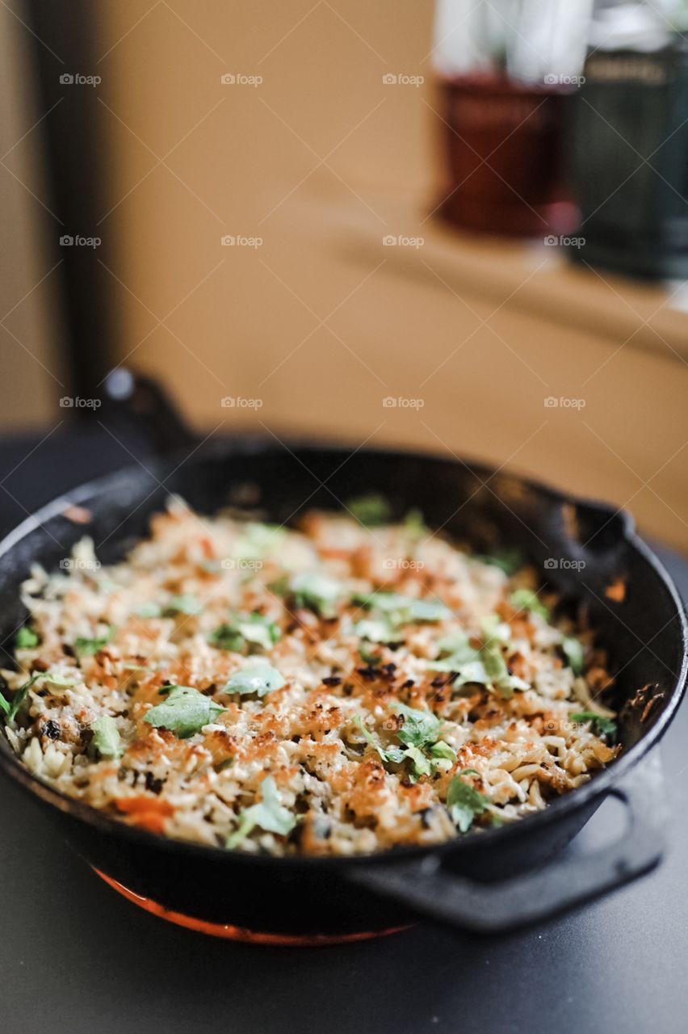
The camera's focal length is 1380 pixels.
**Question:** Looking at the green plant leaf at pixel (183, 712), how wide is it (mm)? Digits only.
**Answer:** 22

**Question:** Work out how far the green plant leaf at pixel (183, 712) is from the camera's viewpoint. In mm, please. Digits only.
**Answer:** 562

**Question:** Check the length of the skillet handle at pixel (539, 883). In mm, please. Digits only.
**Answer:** 101

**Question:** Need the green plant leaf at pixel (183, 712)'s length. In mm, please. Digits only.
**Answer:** 33

